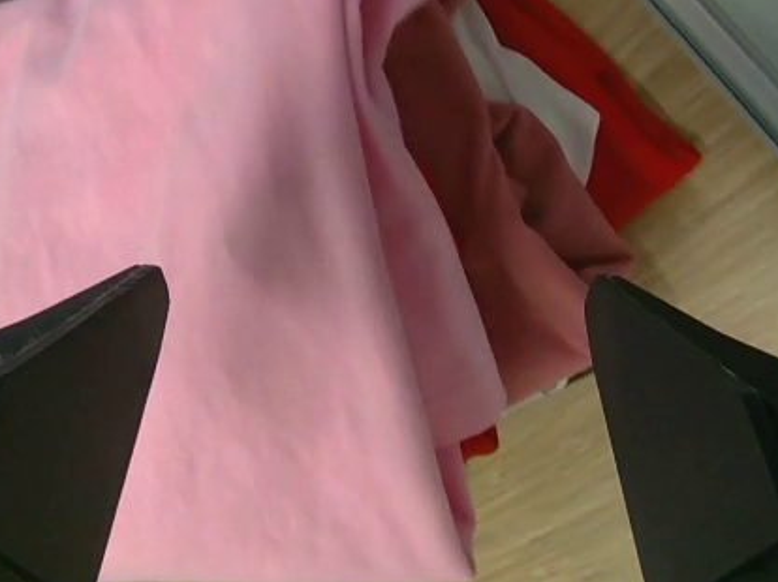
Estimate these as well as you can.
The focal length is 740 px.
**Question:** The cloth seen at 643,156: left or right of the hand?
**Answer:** right

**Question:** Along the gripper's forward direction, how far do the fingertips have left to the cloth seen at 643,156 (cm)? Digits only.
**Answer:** 9.6

